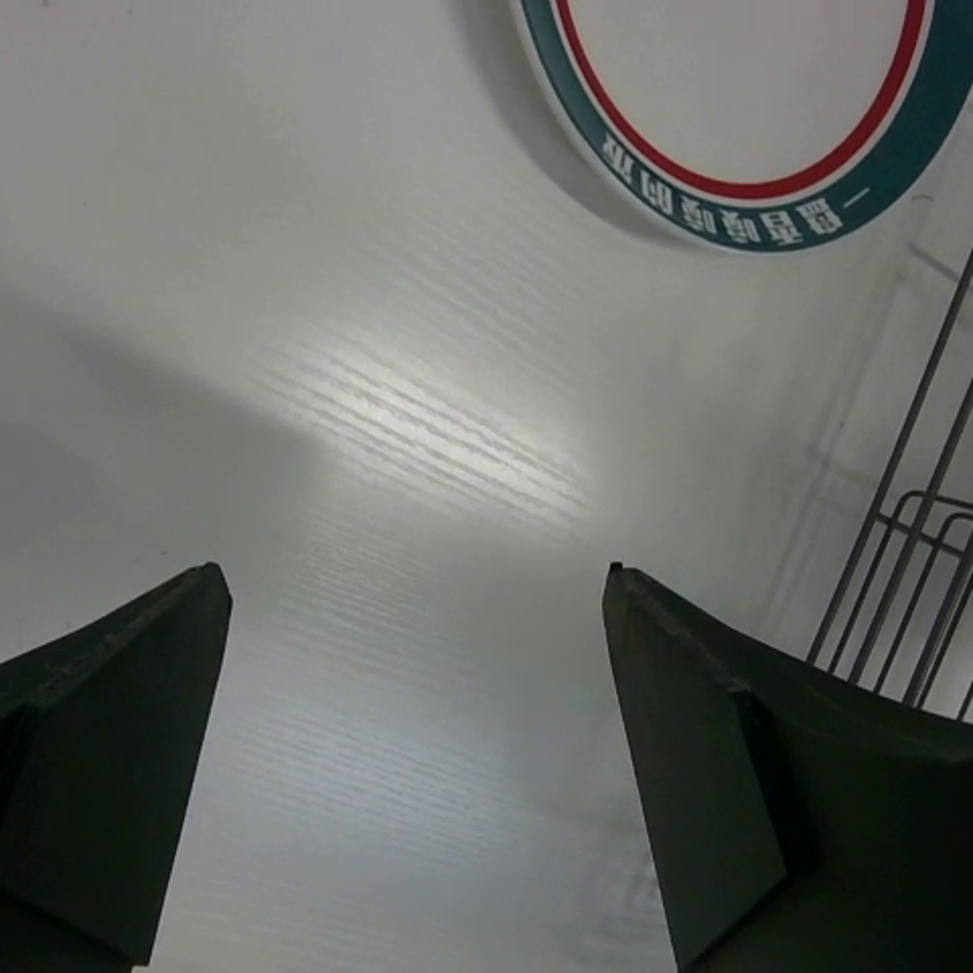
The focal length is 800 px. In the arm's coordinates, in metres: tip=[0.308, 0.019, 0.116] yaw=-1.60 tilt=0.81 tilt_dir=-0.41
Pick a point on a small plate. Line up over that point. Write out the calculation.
Small plate: pixel (761, 126)
Where the gripper would land: (298, 502)
Gap right in the picture ≈ 0.166 m
Gap up in the picture ≈ 0.127 m
Picture right, in the arm's axes = (cos(yaw), sin(yaw)) = (cos(-1.60), sin(-1.60)) = (-0.029, -1.000)
Picture up, in the arm's axes = (-sin(yaw), cos(yaw)) = (1.000, -0.029)
Move = gap right * picture right + gap up * picture up = 0.166 * (-0.029, -1.000) + 0.127 * (1.000, -0.029) = (0.122, -0.170) m
Goal = tip + move = (0.308, 0.019) + (0.122, -0.170) = (0.430, -0.151) m
Length of the move = sqrt(0.122^2 + (-0.170)^2) = 0.209 m
Already lined up (within 0.02 m)? 0.209 >= 0.02, so no
